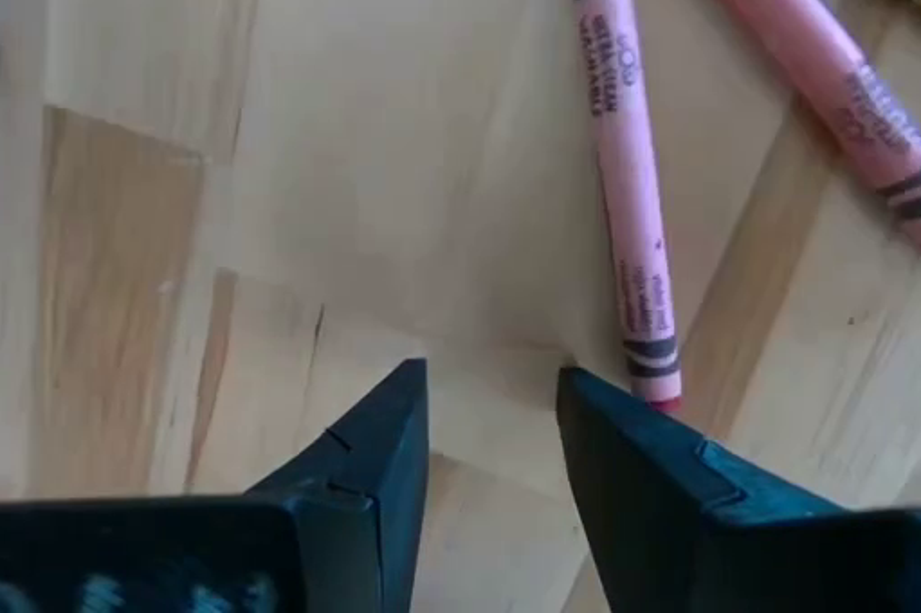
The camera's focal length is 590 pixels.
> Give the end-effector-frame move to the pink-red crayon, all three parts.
right: 1.6 cm / up: 3.7 cm / back: 0.6 cm
